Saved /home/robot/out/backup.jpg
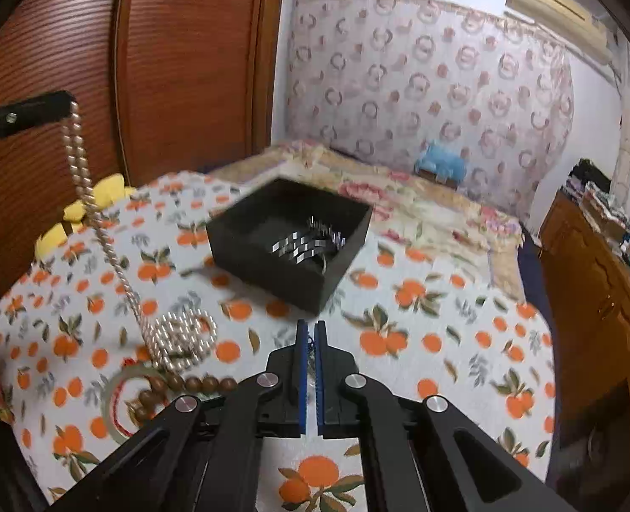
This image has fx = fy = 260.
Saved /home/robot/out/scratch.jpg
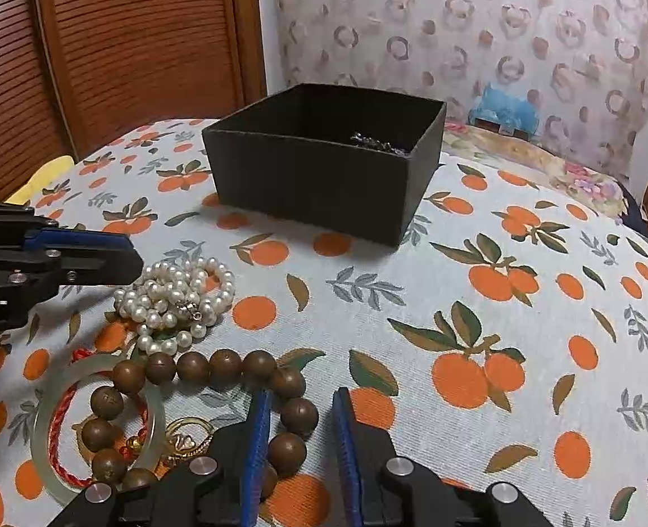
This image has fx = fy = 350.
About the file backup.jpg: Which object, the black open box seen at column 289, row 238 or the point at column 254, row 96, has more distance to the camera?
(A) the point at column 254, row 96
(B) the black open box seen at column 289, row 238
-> A
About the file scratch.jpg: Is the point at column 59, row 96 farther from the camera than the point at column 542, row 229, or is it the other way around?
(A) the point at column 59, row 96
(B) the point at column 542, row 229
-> A
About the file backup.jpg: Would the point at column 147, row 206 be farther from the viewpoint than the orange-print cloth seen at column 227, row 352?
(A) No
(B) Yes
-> B
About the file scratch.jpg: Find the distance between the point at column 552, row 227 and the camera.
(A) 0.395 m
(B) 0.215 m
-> B
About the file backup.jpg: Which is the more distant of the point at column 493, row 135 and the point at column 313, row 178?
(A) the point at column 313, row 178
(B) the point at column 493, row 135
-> B
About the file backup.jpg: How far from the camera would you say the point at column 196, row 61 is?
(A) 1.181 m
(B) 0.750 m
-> B
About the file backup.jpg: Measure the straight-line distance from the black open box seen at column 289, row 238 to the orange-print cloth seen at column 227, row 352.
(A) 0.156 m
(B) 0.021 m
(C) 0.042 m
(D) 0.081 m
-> A
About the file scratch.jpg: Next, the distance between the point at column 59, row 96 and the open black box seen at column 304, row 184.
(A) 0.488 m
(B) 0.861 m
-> B
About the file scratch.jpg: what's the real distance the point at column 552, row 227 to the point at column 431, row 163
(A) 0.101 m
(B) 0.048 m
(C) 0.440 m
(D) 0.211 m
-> A
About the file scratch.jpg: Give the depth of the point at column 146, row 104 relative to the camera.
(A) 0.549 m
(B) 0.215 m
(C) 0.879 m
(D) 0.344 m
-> C
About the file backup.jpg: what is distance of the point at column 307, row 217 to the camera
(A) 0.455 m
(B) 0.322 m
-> B
